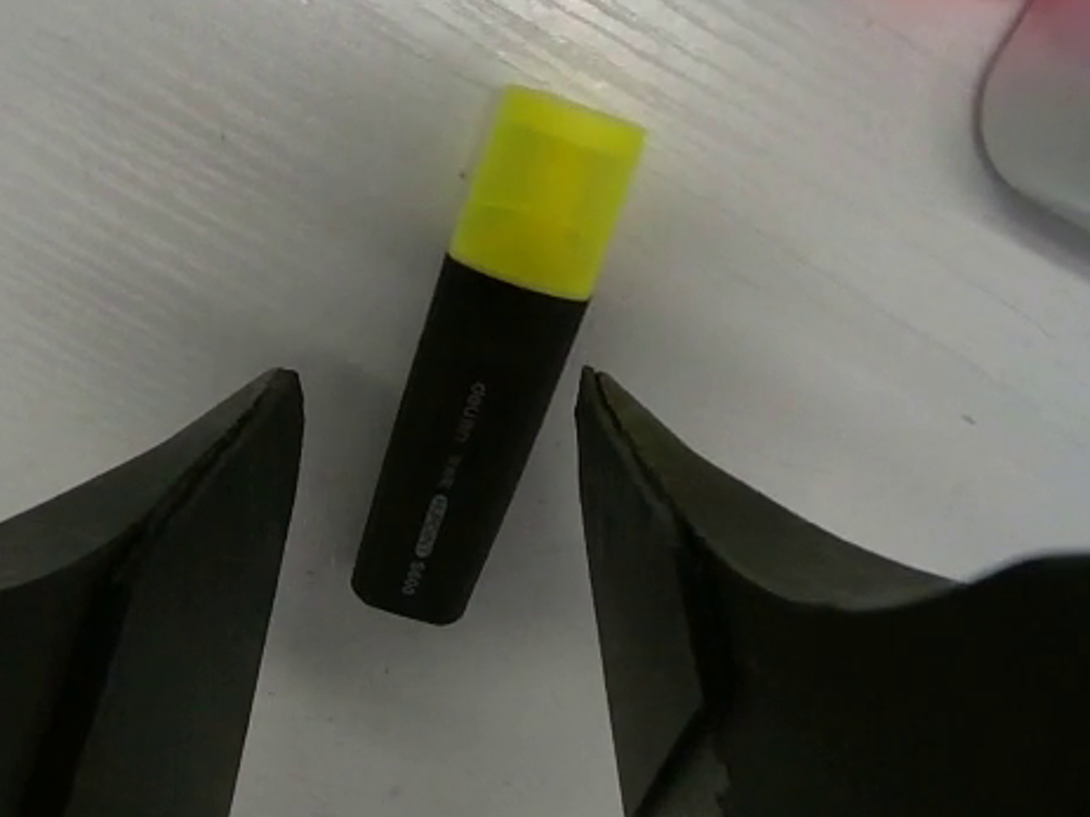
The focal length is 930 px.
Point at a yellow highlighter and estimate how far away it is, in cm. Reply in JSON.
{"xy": [556, 165], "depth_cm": 15.6}
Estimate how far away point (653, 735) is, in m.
0.091
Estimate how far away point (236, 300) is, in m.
0.177
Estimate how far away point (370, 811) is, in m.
0.208
